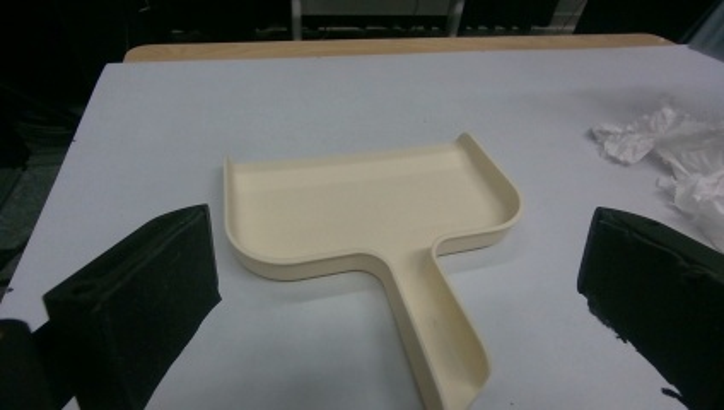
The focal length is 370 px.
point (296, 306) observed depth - 7 inches
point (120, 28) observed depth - 45 inches
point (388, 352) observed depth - 7 inches
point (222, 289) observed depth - 7 inches
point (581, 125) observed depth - 13 inches
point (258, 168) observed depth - 10 inches
